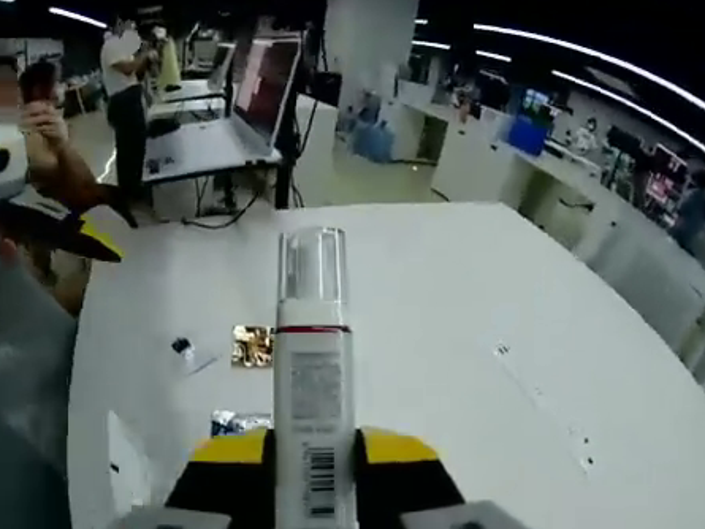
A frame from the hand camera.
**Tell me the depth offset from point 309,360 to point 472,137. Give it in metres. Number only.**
2.50

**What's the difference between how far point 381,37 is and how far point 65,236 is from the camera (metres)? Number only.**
3.67

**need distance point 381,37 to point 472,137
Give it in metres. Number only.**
2.50

